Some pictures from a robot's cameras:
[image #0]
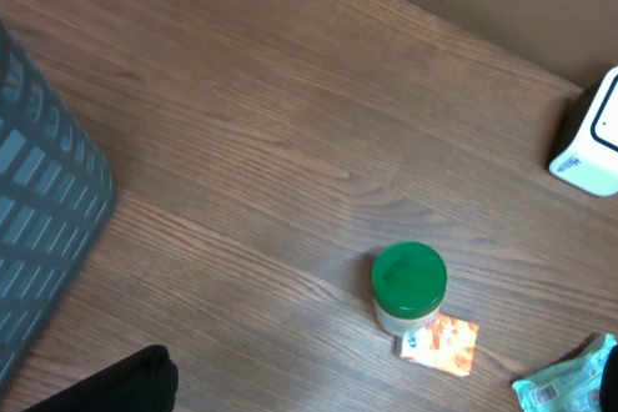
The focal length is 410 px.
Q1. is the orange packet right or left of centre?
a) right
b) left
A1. a)

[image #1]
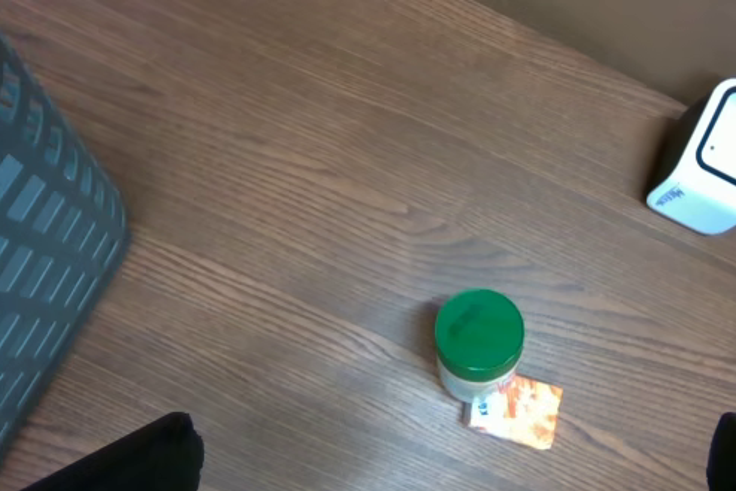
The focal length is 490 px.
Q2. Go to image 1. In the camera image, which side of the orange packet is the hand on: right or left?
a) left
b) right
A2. a)

